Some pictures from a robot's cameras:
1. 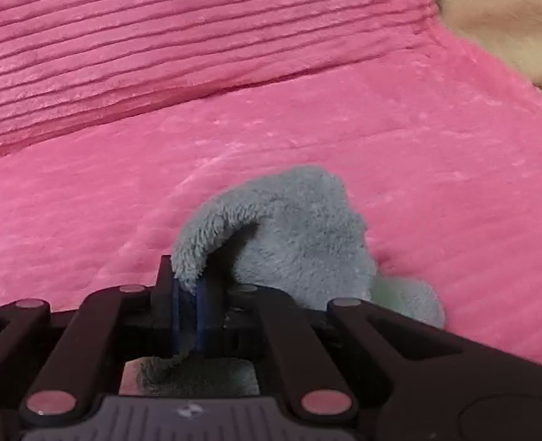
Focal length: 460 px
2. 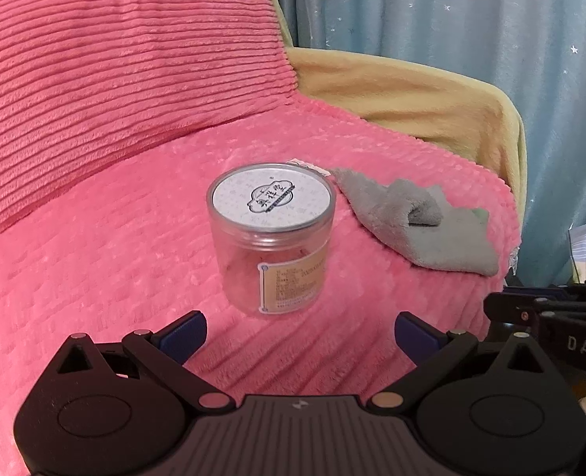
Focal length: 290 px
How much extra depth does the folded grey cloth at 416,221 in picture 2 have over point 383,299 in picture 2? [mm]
36 millimeters
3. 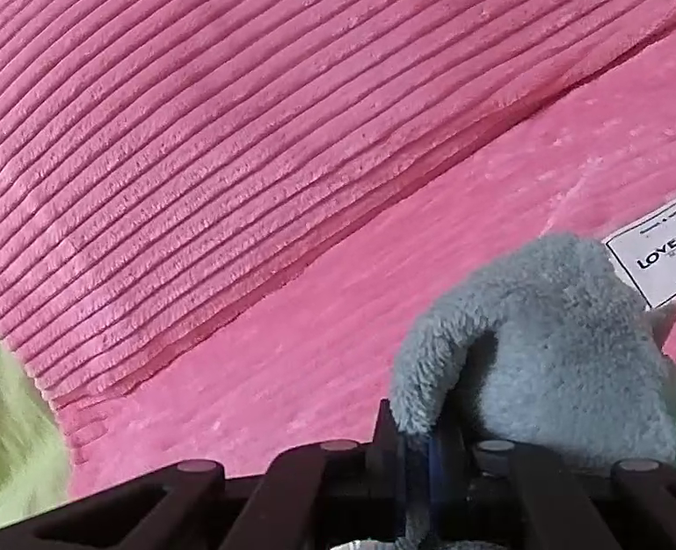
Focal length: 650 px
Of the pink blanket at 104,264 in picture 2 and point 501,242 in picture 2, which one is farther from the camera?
point 501,242 in picture 2
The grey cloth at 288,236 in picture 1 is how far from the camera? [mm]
126 millimeters
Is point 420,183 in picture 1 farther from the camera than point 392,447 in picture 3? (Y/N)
Y
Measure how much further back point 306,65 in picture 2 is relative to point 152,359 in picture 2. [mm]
554 millimeters
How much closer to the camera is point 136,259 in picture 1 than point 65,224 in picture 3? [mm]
249 millimeters
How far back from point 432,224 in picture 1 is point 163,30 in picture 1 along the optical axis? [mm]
181 millimeters
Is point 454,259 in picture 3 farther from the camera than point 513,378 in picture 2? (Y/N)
Y
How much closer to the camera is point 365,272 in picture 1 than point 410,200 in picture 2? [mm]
110 millimeters
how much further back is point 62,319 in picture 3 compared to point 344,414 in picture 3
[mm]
217 millimeters
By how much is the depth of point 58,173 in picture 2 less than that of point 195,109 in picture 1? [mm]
174 millimeters
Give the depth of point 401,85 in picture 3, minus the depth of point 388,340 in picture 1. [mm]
423 millimeters
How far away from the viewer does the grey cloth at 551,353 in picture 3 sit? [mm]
110 millimeters
